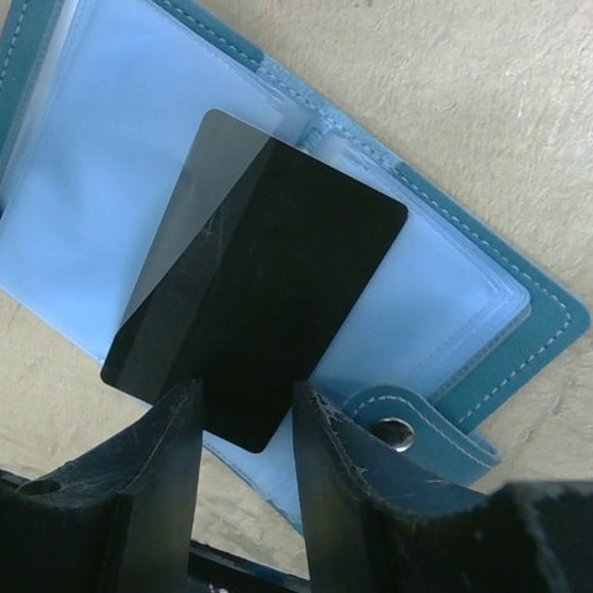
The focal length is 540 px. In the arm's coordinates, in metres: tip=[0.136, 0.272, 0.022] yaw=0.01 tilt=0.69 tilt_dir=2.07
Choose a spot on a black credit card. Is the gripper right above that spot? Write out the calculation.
Black credit card: at (276, 234)
Where the gripper would land: (251, 393)
Error right in the image ≈ 0.008 m
Error up in the image ≈ 0.046 m
Image right, in the arm's axes = (cos(yaw), sin(yaw)) = (cos(0.01), sin(0.01)) = (1.000, 0.010)
Image up, in the arm's axes = (-sin(yaw), cos(yaw)) = (-0.010, 1.000)
Move = error right × image right + error up × image up = 0.008 × (1.000, 0.010) + 0.046 × (-0.010, 1.000) = (0.008, 0.046) m
Goal = tip + move = (0.136, 0.272) + (0.008, 0.046) = (0.144, 0.318) m
Length of the move = √(0.008² + 0.046²) = 0.047 m
Lined up (within 0.02 m)? 0.047 ≥ 0.02, so no
